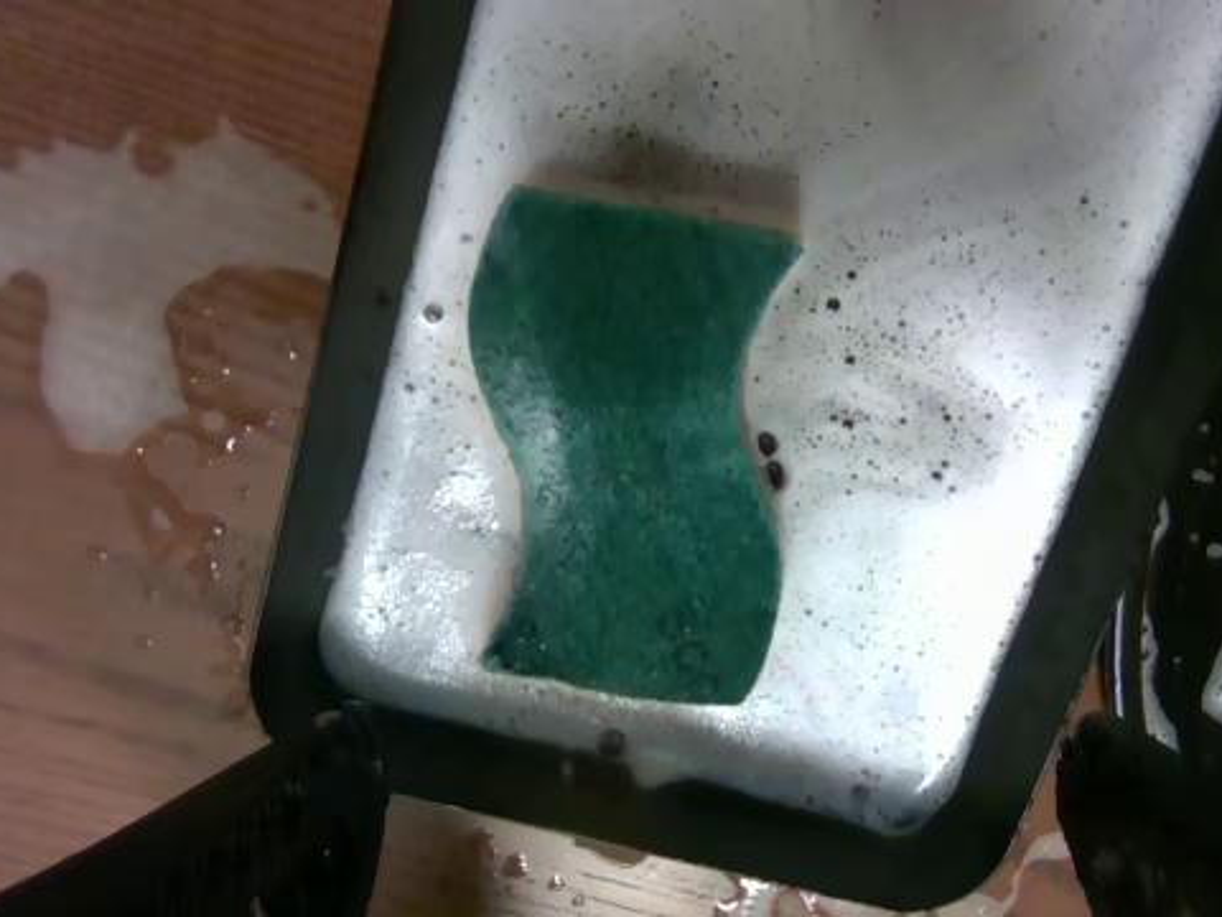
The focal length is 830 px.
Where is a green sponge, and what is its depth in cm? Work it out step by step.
Location: (619, 296)
Opposite edges: (612, 690), (637, 207)
Size in pixels = √((637 − 612)² + (690 − 207)²) = 484 px
Real size ≈ 11.2 cm
Depth = focal length × real size ÷ size in pixels = 830 × 11.2 ÷ 484 = 19.2 cm
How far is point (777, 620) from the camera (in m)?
0.219
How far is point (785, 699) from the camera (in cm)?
22.3
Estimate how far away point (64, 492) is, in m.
0.213
